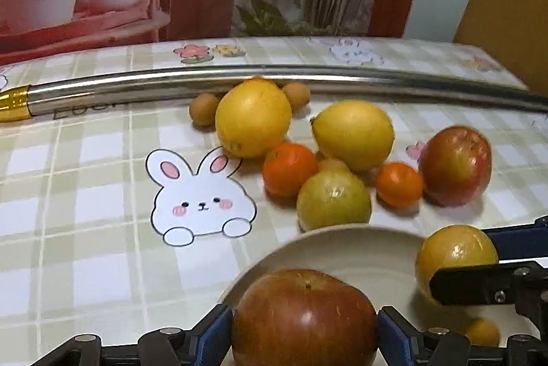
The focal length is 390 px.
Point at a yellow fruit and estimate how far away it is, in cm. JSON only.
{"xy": [354, 131], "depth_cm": 27.0}
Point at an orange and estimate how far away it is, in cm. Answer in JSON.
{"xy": [291, 164], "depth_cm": 25.4}
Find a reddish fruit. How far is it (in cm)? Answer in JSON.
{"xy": [455, 162], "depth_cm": 26.6}
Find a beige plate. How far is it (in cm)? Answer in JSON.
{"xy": [374, 260], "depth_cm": 23.2}
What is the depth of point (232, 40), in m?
0.444
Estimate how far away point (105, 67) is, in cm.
35.5
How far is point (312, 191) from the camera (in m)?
0.236
